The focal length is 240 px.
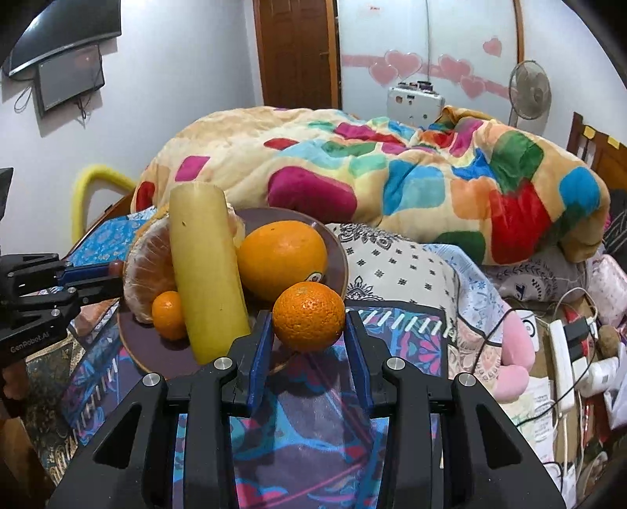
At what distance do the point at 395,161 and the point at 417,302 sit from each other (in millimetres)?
355

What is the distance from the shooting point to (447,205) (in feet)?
1.179

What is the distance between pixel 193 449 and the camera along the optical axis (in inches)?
1.58

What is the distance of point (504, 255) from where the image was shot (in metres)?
0.323

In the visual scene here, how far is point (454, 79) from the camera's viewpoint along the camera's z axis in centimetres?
116.7

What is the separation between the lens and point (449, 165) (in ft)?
1.464

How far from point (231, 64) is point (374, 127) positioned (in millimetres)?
1926

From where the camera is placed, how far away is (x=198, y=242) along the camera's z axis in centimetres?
11.4

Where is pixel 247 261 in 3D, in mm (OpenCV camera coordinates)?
(-39, 1, 157)

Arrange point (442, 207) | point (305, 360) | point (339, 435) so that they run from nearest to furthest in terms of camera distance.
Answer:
point (339, 435) < point (305, 360) < point (442, 207)

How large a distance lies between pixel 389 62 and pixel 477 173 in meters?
1.579

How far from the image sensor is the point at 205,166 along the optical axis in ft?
1.641

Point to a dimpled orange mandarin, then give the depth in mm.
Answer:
[308, 316], 104 mm

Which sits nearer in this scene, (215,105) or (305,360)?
(305,360)

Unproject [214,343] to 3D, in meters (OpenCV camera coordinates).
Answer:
(-0.045, 0.041, 0.108)

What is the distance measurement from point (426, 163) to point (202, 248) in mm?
492

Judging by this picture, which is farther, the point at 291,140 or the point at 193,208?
the point at 291,140

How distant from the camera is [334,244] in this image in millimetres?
196
